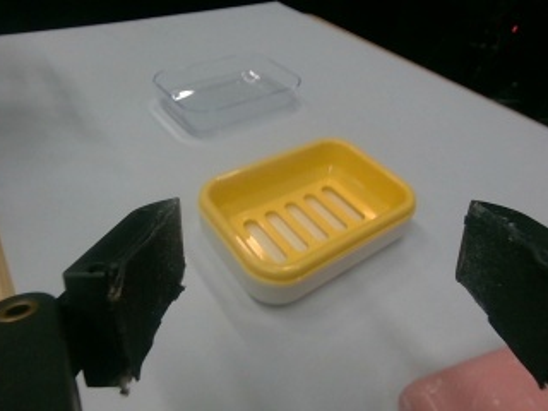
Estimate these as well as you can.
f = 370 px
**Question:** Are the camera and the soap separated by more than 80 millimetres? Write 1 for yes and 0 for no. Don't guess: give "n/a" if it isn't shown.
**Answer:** 1

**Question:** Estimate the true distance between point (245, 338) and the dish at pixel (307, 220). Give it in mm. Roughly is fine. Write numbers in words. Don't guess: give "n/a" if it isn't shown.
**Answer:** Ninety-three millimetres

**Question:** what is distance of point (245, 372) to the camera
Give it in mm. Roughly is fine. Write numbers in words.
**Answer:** One hundred ninety millimetres

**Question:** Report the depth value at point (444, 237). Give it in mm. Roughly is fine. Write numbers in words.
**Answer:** Two hundred sixty-eight millimetres

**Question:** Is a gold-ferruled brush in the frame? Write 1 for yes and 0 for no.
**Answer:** 0

